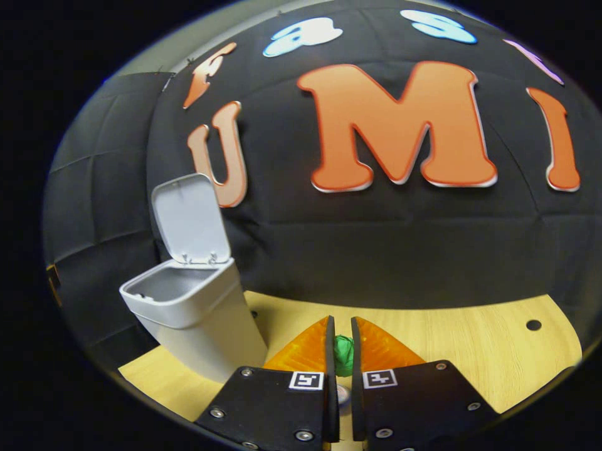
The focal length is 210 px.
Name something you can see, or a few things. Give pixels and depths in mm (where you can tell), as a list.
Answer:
- bin (202, 326): 247 mm
- green crumpled paper (343, 354)

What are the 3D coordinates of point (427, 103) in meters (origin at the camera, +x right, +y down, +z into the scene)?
(0.223, -0.270, 0.253)

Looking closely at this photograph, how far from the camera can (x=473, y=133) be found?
23.1 centimetres

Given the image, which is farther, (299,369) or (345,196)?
(345,196)

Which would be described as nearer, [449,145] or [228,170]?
[449,145]

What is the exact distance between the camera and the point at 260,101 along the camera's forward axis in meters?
0.42

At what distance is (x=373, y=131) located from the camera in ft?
1.07

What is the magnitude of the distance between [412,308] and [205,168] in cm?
78.5

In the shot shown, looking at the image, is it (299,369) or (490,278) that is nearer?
(299,369)

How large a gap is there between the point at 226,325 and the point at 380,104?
54.5cm

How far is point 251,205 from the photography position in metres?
0.54

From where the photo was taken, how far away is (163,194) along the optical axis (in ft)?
1.29

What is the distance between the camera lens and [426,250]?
36.3cm

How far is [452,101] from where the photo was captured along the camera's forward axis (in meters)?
0.22

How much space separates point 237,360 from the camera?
0.969 feet

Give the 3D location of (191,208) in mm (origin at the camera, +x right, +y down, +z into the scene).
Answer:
(-237, -42, 385)

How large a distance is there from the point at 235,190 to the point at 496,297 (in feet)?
2.62

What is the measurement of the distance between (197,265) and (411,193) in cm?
47.8
